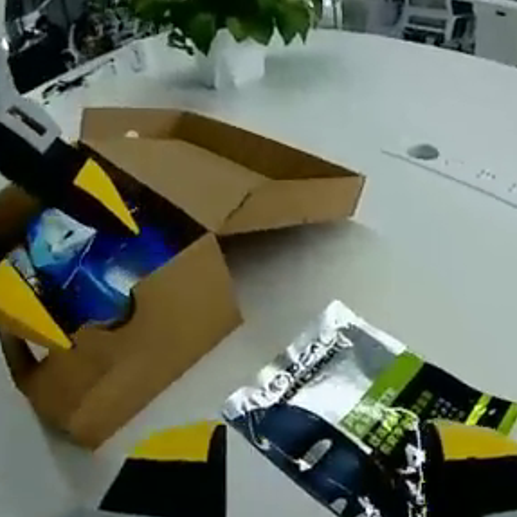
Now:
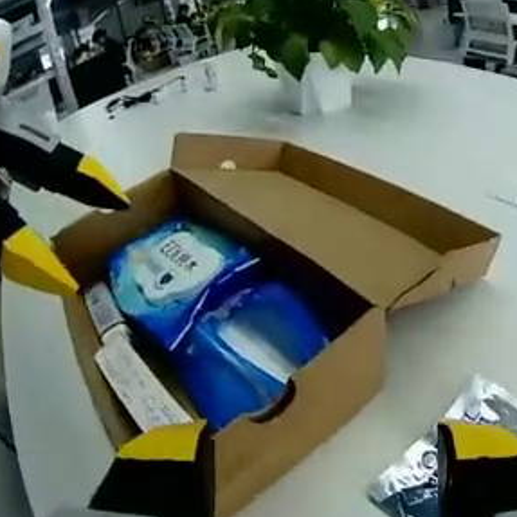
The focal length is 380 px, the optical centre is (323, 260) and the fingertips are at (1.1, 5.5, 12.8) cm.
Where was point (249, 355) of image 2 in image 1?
[117, 285]
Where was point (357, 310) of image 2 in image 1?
[195, 236]
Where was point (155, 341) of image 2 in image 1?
[54, 284]
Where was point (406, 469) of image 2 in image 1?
[257, 390]
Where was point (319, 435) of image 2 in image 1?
[180, 365]
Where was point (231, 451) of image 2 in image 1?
[83, 356]
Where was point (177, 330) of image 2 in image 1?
[69, 272]
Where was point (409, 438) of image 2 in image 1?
[261, 362]
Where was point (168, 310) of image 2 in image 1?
[66, 259]
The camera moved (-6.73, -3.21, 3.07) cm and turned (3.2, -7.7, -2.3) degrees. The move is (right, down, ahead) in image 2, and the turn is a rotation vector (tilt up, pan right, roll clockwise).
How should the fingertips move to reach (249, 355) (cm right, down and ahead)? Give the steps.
In image 1: (117, 285)
Lens distortion: too large to triangulate
Estimated depth ≈ 22.8 cm
Right of the camera ≈ -4.6 cm
Down from the camera ≈ 5.9 cm
From the fingertips = (right, down, depth) − fingertips = (-4.6, 5.9, 22.8) − (1.1, 5.5, 12.8) = (-5.7, 0.4, 10.0) cm
Between the fingers? no
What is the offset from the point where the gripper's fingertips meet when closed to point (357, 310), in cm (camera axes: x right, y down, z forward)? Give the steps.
In image 1: (195, 236)
Lens distortion: small
Corrected for the turn = (195, 236) rotated by (-3.2, 7.7, 2.3) degrees = (251, 254)
Parallax in x = 251 − 357 = -106 px
Pixels from centre = 251 − 323 = -72 px
Depth = (focal length × move right − pixels from centre × move ahead) ÷ parallax = (380 × (-6.73) − (-72) × 3.07) ÷ (-106) = (-2557.4 − (-221.04)) ÷ (-106) = -2336.36 ÷ (-106) = 22.0 cm
Right of the camera = (x − centre x) × depth ÷ focal length = (357 − 323) × 22.0 ÷ 380 = 2.0 cm
Down from the camera = (y − centre y) × depth ÷ focal length = (310 − 260) × 22.0 ÷ 380 = 2.9 cm
From the fingertips = (right, down, depth) − fingertips = (2.0, 2.9, 22.0) − (1.1, 5.5, 12.8) = (0.9, -2.6, 9.2) cm
Between the fingers? no
